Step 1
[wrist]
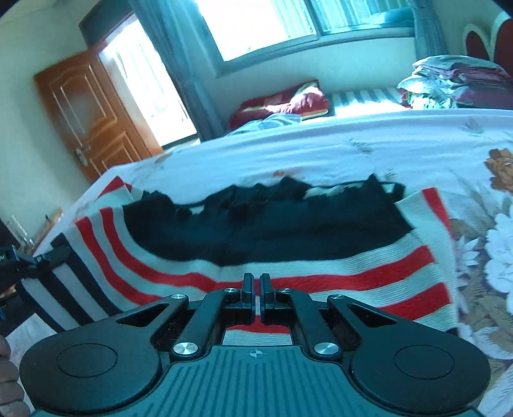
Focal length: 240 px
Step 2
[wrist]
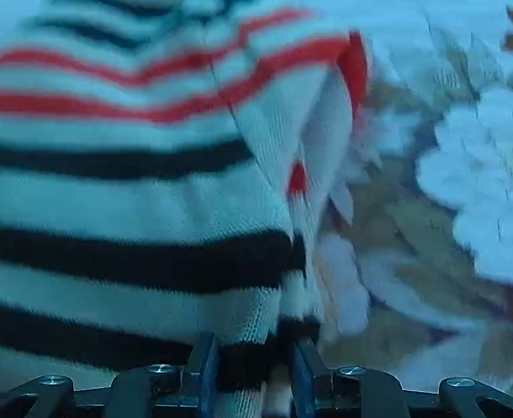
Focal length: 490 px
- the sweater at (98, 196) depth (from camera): 0.18 m.
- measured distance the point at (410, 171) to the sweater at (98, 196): 0.15 m.
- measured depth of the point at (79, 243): 0.16 m.
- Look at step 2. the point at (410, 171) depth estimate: 0.24 m.
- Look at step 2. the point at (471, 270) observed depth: 0.19 m.
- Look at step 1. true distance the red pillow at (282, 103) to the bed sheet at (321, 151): 1.27 m.
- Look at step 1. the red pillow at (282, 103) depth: 1.45 m.
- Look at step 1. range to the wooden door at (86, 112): 1.75 m.
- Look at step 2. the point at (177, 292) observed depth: 0.15 m.
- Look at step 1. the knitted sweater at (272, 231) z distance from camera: 0.26 m.
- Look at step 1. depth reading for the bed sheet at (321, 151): 0.37 m.
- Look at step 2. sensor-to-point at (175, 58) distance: 0.25 m.
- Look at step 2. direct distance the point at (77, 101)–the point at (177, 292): 0.13 m.
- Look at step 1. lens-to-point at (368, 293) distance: 0.17 m.
